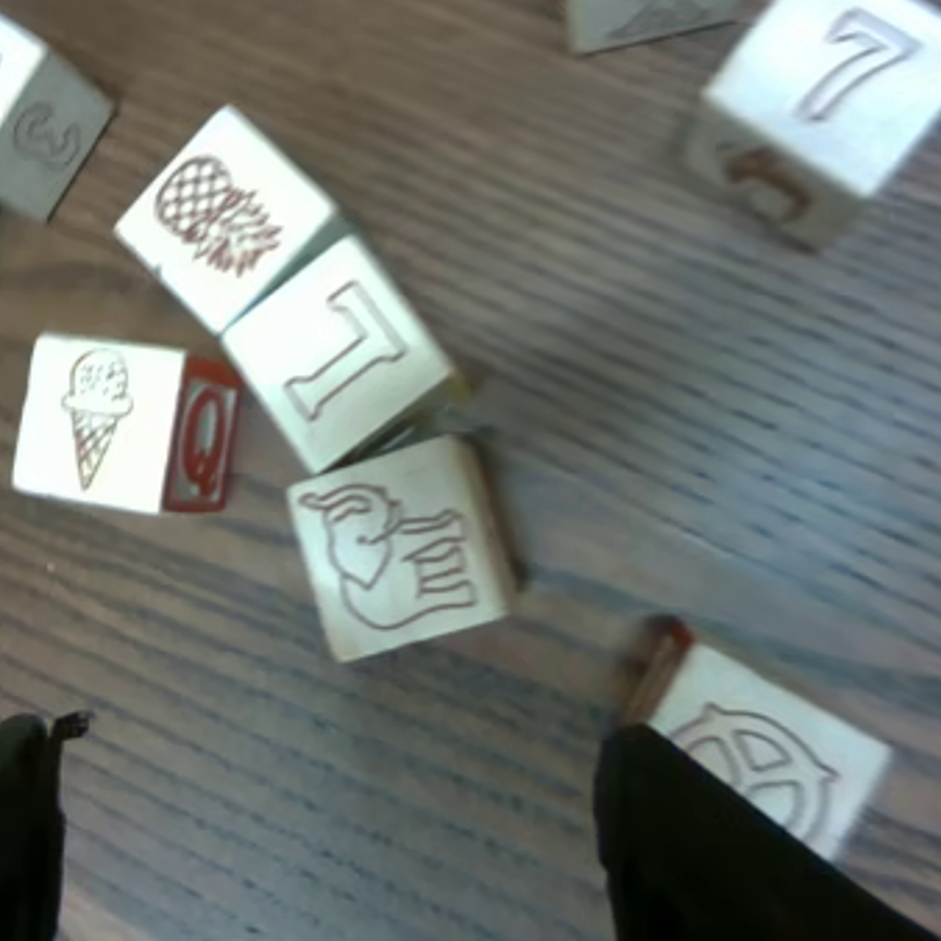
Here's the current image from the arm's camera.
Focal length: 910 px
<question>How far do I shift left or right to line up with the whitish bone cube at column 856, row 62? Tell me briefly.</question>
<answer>Estimate: 75 mm to the right.</answer>
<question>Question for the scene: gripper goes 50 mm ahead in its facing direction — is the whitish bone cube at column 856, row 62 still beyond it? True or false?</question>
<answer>true</answer>
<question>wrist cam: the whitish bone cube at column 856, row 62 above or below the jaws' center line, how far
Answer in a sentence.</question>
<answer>Offset is 66 mm up.</answer>
